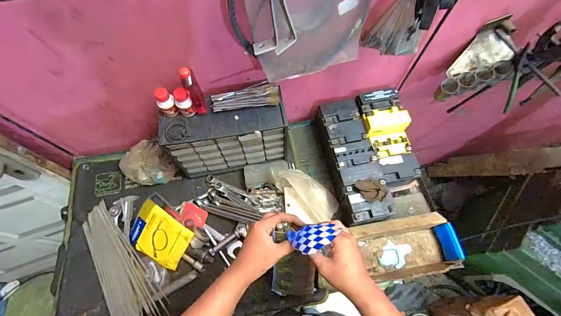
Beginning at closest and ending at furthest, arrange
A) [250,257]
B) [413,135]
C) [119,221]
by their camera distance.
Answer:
[250,257] → [119,221] → [413,135]

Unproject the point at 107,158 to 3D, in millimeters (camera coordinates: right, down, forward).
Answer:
(-513, 3, 778)

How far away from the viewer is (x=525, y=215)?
41.16 inches

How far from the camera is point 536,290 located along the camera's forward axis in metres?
0.927

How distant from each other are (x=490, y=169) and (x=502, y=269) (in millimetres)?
453

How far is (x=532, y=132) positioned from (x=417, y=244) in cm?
120.6

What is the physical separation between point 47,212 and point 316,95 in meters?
1.077

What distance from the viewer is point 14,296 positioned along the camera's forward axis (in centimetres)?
127.3

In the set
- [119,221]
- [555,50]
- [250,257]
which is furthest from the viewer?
[119,221]

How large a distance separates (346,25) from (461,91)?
0.360 meters

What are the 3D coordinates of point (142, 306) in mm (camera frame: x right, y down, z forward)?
(-322, 346, 614)

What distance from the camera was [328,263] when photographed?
43.5cm

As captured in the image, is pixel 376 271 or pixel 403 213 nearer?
pixel 376 271

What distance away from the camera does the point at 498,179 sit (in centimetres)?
124.9

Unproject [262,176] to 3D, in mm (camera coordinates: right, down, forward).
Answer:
(-51, 52, 750)

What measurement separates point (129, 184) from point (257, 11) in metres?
0.624

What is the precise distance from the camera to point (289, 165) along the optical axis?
2.540ft

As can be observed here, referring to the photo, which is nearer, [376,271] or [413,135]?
[376,271]

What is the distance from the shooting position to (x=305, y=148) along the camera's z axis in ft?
2.686

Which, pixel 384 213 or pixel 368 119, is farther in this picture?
pixel 368 119

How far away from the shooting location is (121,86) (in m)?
0.610

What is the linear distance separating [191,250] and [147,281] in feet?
0.406

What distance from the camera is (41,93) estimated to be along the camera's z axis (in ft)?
1.903
